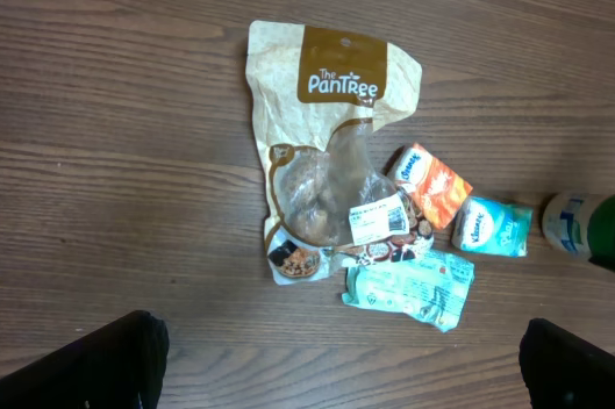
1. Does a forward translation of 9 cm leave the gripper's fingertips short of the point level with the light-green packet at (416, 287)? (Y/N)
Y
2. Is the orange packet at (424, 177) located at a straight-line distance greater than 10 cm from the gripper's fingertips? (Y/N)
Y
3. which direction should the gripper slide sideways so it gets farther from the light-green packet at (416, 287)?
left
